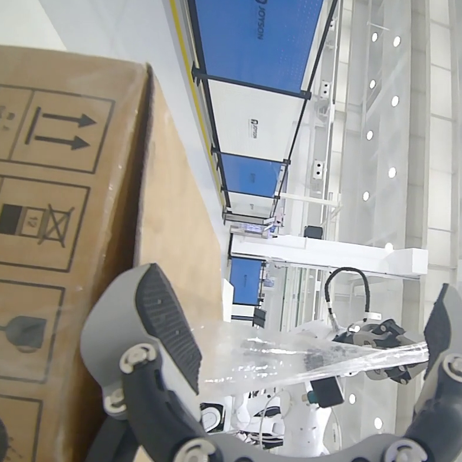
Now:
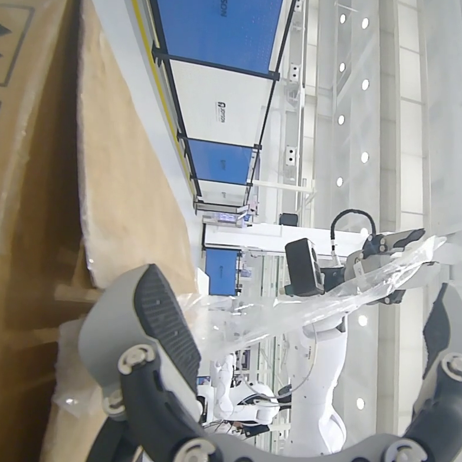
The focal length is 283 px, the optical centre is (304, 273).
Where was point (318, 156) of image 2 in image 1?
[346, 170]
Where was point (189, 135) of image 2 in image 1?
[222, 149]
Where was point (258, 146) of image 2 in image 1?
[287, 160]
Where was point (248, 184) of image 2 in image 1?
[276, 197]
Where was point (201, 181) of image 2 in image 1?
[231, 193]
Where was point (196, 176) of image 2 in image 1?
[227, 188]
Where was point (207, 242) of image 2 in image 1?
[233, 252]
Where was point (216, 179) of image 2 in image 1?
[245, 191]
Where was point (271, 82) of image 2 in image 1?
[302, 100]
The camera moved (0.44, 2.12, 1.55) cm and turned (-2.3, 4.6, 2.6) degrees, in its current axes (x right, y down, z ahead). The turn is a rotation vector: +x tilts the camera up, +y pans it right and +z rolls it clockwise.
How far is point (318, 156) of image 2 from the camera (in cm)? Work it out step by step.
Match in image 1: (346, 170)
Lens distortion: small
Without the rotation = (346, 170) rotated by (2.3, -4.6, -2.6) degrees = (318, 157)
Disparity in y = 157 - 156 = 1 px, too small to triangulate
Depth by eye ≈ 728.5 cm
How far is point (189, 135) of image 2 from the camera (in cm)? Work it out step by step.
Match in image 1: (222, 149)
Lens distortion: small
Without the rotation = (222, 149) rotated by (2.3, -4.6, -2.6) degrees = (189, 136)
Disparity in y = 136 - 135 = 1 px, too small to triangulate
Depth by eye ≈ 368.1 cm
